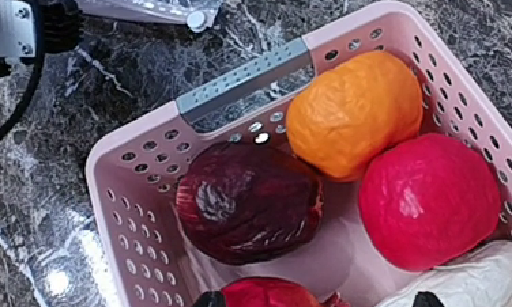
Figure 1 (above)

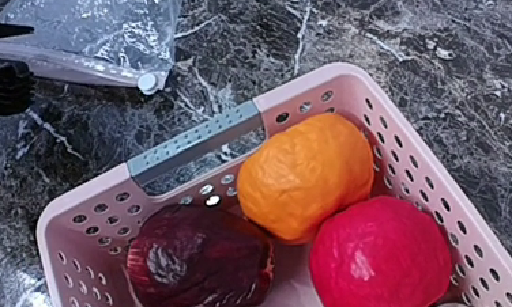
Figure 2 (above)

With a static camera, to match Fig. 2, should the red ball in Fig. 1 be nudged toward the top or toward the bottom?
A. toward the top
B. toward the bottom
B. toward the bottom
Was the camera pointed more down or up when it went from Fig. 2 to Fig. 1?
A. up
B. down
B. down
